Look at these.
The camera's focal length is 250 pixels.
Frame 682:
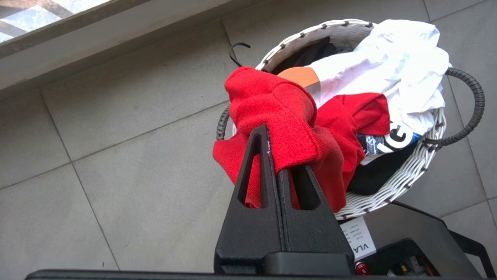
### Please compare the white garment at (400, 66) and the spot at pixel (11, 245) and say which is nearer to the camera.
the white garment at (400, 66)

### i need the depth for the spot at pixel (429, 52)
42.3cm

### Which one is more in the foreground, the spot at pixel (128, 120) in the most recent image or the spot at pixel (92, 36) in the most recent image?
the spot at pixel (92, 36) in the most recent image

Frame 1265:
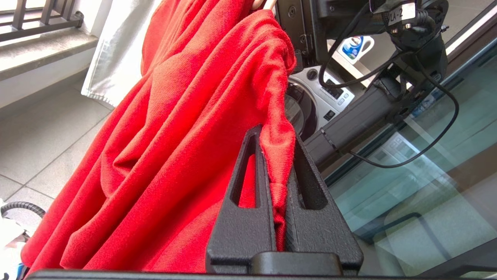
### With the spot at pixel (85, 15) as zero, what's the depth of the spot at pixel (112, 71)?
-40.8cm

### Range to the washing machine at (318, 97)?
142.4cm

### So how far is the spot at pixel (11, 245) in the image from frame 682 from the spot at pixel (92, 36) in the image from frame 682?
73.5cm

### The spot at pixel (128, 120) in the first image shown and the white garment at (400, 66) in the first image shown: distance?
73.0cm

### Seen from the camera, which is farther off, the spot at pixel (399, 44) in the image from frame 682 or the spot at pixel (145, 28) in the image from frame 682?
the spot at pixel (145, 28) in the image from frame 682

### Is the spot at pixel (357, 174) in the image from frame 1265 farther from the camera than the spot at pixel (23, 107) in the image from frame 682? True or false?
true

